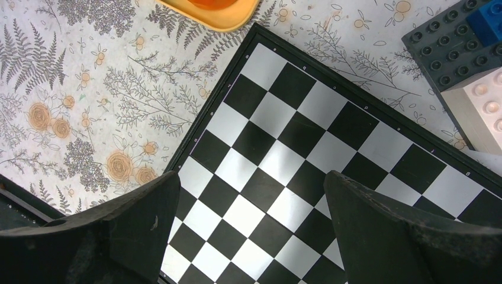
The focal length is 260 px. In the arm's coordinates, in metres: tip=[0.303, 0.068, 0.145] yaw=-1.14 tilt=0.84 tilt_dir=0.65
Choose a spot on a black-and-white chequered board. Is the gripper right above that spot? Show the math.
Black-and-white chequered board: at (288, 129)
Going straight down, the gripper lands at: (280, 155)
Gap right in the image ≈ 0.009 m
Gap up in the image ≈ 0.027 m
Image right, in the arm's axes = (cos(yaw), sin(yaw)) = (cos(-1.14), sin(-1.14)) = (0.418, -0.909)
Image up, in the arm's axes = (-sin(yaw), cos(yaw)) = (0.909, 0.418)
Move = gap right * image right + gap up * image up = 0.009 * (0.418, -0.909) + 0.027 * (0.909, 0.418) = (0.028, 0.003) m
Goal = tip + move = (0.303, 0.068) + (0.028, 0.003) = (0.331, 0.071) m
Distance to move = sqrt(0.028^2 + 0.003^2) = 0.028 m
Lined up (within 0.02 m)? 0.028 >= 0.02, so no
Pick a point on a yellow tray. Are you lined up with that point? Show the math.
Yellow tray: at (224, 20)
Going straight down, the gripper lands at: (280, 155)
Gap right in the image ≈ -0.065 m
Gap up in the image ≈ 0.149 m
Image right, in the arm's axes = (cos(yaw), sin(yaw)) = (cos(-1.14), sin(-1.14)) = (0.418, -0.909)
Image up, in the arm's axes = (-sin(yaw), cos(yaw)) = (0.909, 0.418)
Move = gap right * image right + gap up * image up = -0.065 * (0.418, -0.909) + 0.149 * (0.909, 0.418) = (0.108, 0.121) m
Goal = tip + move = (0.303, 0.068) + (0.108, 0.121) = (0.411, 0.189) m
Distance to move = sqrt(0.108^2 + 0.121^2) = 0.162 m
Lined up (within 0.02 m)? 0.162 >= 0.02, so no
